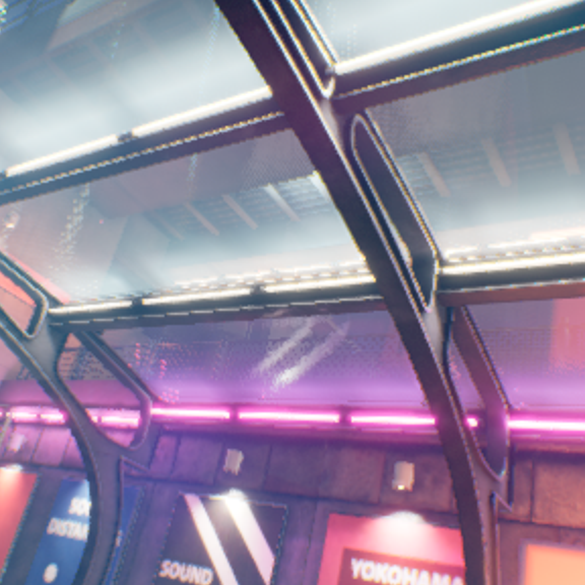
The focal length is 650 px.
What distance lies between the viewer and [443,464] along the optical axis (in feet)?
35.6

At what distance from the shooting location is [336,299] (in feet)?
28.0

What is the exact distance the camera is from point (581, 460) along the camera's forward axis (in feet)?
32.4

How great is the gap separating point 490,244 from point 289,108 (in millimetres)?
15131

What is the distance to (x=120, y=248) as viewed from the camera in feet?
77.5

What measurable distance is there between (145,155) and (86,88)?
46.4 ft

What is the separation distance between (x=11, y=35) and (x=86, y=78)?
3966 millimetres

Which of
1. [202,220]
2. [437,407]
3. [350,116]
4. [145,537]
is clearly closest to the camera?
[350,116]

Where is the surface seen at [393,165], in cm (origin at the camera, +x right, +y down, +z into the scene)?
(102, -130, 680)

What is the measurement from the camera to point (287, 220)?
23.0 meters

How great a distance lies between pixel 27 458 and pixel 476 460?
482 inches

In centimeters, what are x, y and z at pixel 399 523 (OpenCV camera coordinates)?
(169, 374, 1061)

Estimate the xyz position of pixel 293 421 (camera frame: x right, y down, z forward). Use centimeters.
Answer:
(-1, 231, 1161)

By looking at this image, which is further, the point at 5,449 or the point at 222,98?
the point at 222,98

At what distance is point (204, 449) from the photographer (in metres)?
13.5

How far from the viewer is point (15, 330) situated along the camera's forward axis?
1084 cm

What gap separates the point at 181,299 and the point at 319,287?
224 cm

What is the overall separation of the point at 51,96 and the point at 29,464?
11394 millimetres

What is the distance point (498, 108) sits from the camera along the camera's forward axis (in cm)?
1491

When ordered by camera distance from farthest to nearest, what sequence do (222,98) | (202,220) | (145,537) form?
1. (202,220)
2. (222,98)
3. (145,537)

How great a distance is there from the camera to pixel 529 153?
18.2 meters

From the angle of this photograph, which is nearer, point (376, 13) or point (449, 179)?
point (376, 13)

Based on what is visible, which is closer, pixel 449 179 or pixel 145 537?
pixel 145 537
